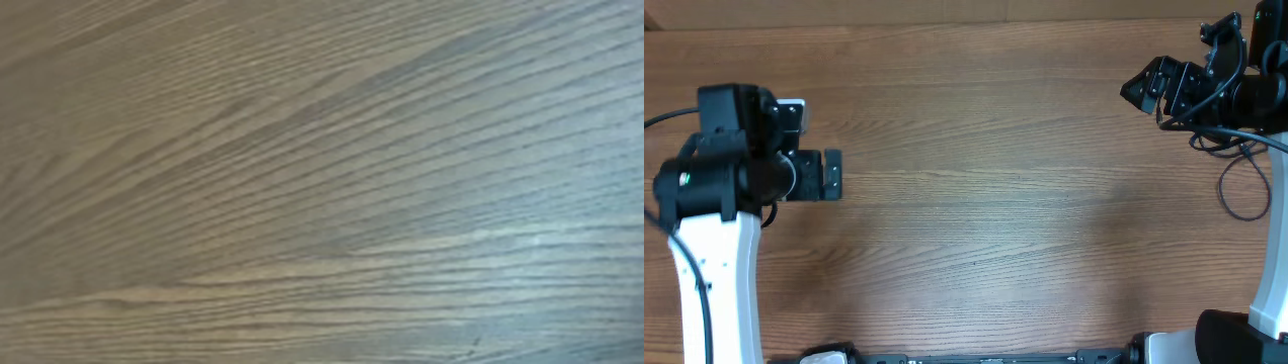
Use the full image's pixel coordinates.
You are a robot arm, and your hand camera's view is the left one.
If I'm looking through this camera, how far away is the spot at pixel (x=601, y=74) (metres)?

~0.387 metres

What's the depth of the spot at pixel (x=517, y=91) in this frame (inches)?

~16.0 inches

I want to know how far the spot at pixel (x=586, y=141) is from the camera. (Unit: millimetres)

~388 millimetres

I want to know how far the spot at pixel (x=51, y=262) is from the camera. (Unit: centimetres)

~56.0 centimetres

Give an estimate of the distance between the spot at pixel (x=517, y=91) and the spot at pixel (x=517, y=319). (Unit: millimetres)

~135 millimetres

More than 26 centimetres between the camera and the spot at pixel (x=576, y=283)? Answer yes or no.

yes

